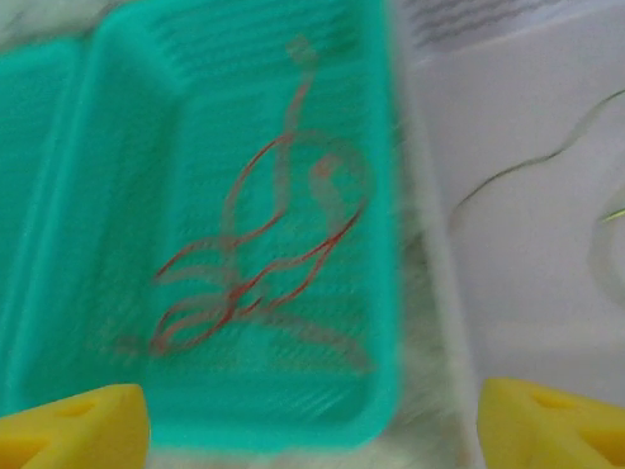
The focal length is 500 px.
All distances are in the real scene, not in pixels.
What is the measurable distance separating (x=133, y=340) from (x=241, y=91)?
24.9 cm

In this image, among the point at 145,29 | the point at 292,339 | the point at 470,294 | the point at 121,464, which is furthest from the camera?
the point at 145,29

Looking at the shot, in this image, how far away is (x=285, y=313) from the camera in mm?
380

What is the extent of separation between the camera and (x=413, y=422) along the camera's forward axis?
32.8 centimetres

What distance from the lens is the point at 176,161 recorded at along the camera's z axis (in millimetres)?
471

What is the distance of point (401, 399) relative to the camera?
0.335 meters

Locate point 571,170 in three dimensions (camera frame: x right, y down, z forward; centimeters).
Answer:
(18.0, -4.5, 34.3)

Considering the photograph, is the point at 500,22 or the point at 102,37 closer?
the point at 500,22

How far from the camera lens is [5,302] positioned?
34.8cm

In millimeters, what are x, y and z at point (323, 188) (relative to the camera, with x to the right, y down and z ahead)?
(9, -38, 406)

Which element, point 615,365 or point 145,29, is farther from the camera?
point 145,29

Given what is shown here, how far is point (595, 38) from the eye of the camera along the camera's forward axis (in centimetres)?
36.9

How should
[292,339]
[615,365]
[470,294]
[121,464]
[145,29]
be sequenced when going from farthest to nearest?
[145,29], [292,339], [470,294], [615,365], [121,464]

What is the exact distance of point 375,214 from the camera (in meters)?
0.272

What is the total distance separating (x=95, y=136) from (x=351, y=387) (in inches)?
11.18

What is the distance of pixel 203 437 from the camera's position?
26.3cm

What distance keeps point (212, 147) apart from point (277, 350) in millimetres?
205

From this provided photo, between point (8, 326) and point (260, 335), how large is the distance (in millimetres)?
177

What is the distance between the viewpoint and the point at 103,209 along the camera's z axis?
1.310 feet

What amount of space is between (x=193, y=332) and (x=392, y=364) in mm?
211

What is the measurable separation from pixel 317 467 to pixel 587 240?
0.235 metres

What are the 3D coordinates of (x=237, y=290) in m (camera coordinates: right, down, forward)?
(-0.060, 0.045, 0.401)

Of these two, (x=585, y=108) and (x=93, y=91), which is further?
(x=93, y=91)
